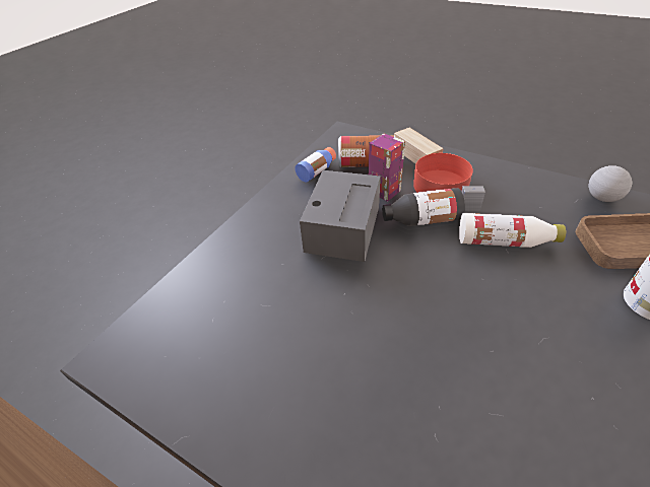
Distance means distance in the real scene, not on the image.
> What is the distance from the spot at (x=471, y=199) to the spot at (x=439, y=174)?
14.5 centimeters
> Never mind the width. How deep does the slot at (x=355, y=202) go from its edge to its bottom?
0.4 centimeters
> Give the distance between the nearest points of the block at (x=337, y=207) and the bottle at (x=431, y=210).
1.1 centimeters
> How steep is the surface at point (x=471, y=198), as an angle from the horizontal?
90 deg
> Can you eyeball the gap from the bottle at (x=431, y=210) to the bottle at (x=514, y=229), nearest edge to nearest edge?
0.7 centimeters
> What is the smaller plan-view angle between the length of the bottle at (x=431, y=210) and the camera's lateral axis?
7 deg
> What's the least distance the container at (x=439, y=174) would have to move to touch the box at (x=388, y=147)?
2.9 centimeters
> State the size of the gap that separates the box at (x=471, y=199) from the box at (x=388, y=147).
12.0 centimeters
